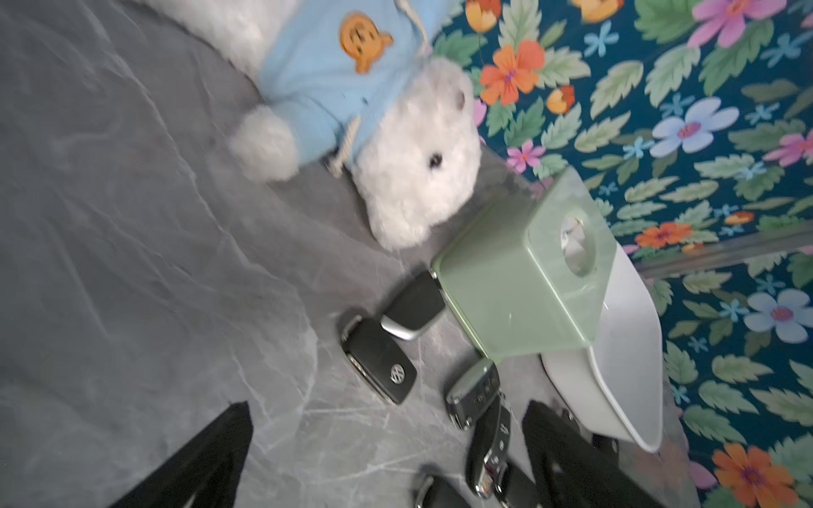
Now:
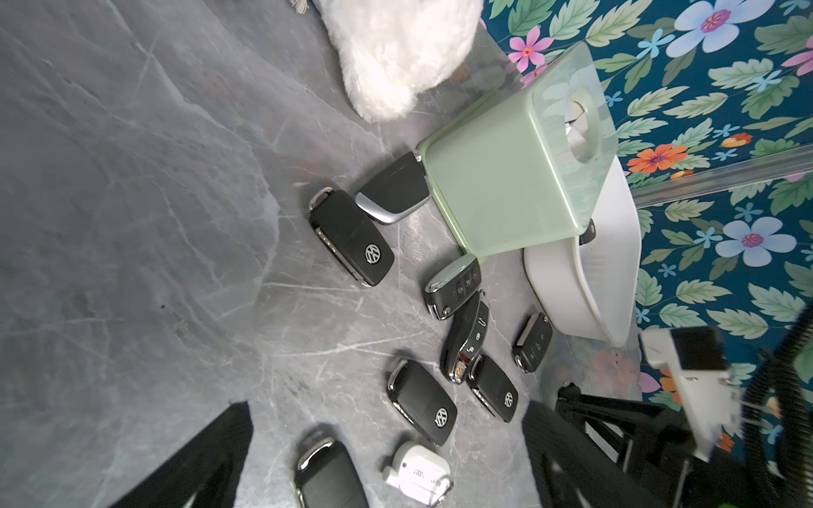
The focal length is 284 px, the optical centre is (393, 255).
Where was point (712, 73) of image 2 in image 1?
[697, 166]
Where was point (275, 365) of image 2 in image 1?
[312, 494]
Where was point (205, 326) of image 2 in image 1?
[255, 460]
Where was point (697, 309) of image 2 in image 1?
[739, 388]
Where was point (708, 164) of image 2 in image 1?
[716, 238]
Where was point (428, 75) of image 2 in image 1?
[439, 218]
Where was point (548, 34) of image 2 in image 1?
[540, 145]
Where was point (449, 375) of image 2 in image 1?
[475, 489]
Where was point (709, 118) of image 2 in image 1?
[706, 201]
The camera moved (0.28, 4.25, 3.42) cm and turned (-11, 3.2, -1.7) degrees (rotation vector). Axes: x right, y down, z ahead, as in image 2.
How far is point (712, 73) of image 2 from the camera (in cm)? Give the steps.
Same point in image 1: (697, 166)
Lens distortion: small, but non-square pixels can throw off triangulation
Depth ≈ 40.6 cm
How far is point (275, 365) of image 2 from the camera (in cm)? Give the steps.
Same point in image 1: (312, 494)
Lens distortion: small, but non-square pixels can throw off triangulation
Depth ≈ 16.3 cm
